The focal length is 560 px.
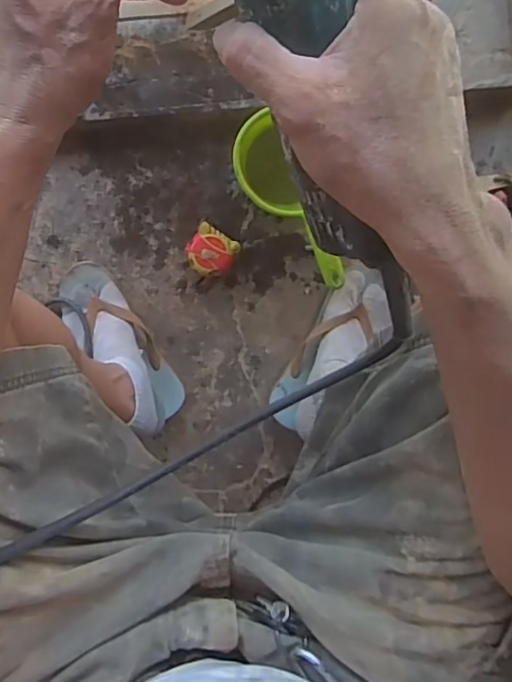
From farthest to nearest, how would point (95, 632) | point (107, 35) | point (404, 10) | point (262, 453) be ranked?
point (262, 453), point (95, 632), point (107, 35), point (404, 10)

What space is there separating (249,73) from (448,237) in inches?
4.70

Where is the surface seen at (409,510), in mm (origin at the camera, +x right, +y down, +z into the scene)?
(101, 111, 417)

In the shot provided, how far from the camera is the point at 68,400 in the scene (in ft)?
1.59

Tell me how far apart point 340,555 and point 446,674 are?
9.7cm

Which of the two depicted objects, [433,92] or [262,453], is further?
[262,453]

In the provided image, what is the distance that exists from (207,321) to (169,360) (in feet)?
0.29

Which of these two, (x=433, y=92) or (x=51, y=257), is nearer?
(x=433, y=92)

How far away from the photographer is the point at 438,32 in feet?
0.79

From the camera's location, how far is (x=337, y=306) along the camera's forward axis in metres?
0.86

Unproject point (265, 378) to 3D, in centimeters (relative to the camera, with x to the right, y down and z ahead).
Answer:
(1.0, 5.4, 93.1)

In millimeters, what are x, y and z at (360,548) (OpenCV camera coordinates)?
(73, 145, 446)

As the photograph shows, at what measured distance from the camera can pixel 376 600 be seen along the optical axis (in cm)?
43.1

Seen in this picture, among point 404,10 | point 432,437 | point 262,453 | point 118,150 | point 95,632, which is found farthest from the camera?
point 262,453

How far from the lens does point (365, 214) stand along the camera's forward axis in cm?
26.4

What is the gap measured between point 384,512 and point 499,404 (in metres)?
0.14

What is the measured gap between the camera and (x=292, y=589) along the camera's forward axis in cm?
43.5

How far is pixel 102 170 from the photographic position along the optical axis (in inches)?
32.62

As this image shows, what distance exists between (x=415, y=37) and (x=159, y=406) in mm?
674

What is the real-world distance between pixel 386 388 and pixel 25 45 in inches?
12.65

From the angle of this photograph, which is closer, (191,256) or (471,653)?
(471,653)

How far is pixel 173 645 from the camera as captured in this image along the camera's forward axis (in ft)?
1.42

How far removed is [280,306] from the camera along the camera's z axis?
0.90 m
